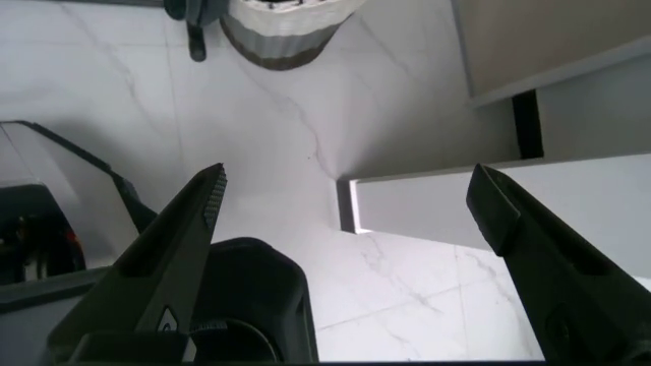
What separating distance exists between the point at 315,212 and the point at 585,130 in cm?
88.2

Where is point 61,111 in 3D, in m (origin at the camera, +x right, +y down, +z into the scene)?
(-0.583, -0.158, 0.734)

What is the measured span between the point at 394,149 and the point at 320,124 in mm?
256

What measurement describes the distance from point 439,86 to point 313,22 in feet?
2.234

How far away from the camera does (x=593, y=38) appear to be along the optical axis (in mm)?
826

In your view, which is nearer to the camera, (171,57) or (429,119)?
(171,57)

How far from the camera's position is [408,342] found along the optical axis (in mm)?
1019

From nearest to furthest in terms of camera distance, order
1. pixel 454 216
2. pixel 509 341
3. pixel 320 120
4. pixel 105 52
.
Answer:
pixel 454 216
pixel 105 52
pixel 320 120
pixel 509 341

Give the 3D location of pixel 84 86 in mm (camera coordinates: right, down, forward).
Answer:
(-541, -218, 750)

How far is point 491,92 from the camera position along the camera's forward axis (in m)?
1.090

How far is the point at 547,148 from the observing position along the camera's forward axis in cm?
113.0

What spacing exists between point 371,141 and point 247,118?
379 millimetres

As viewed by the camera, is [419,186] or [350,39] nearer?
[419,186]

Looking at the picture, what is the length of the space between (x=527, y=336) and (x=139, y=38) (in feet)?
5.145

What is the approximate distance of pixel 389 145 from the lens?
1033 mm

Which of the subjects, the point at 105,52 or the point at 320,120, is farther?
the point at 320,120

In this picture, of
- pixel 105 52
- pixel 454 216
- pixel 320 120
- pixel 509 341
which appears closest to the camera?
pixel 454 216

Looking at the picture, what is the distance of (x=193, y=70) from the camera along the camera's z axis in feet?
2.734

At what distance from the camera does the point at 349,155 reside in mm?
984

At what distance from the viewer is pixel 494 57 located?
3.486 feet

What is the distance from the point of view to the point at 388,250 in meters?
1.006

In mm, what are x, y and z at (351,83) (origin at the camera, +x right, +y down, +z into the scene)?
(94, -296, 993)

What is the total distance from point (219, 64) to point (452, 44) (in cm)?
79.5
